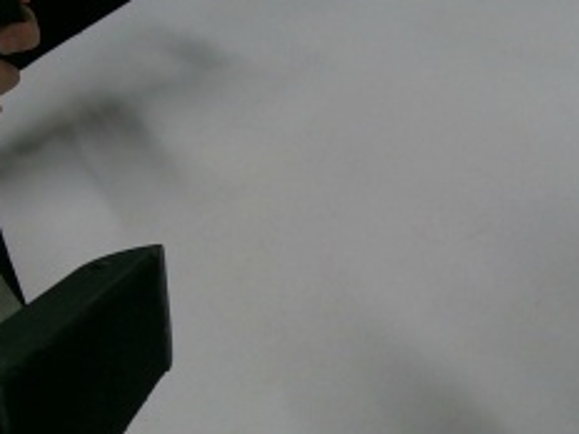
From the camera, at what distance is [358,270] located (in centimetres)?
21.5

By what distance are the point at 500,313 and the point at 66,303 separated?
14.1cm

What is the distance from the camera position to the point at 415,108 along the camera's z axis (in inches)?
10.39

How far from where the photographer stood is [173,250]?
0.277 meters

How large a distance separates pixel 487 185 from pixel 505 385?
3.34 inches

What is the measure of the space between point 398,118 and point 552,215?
0.100m

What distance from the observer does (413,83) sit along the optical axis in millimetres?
278

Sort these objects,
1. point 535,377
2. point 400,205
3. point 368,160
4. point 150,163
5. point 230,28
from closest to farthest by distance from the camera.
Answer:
1. point 535,377
2. point 400,205
3. point 368,160
4. point 150,163
5. point 230,28

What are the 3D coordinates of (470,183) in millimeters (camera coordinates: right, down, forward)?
(75, -14, 217)

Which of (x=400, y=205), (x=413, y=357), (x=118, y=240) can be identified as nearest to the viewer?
(x=413, y=357)

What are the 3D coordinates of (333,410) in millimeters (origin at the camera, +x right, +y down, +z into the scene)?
(15, 65, 181)

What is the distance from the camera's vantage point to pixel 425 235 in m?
0.210

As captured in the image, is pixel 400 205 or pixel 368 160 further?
pixel 368 160

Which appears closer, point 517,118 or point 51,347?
point 51,347

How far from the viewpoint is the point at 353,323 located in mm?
200

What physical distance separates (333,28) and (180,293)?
0.659 feet

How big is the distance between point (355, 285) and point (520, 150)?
8.9cm

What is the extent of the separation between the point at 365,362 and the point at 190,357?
7.6 cm

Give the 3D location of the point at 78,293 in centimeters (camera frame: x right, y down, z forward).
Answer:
(-2.9, 1.1, 8.1)

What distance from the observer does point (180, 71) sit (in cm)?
41.1

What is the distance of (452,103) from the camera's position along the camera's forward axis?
0.834ft

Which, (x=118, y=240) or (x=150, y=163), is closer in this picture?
(x=118, y=240)

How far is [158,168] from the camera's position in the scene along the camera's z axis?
0.335 metres
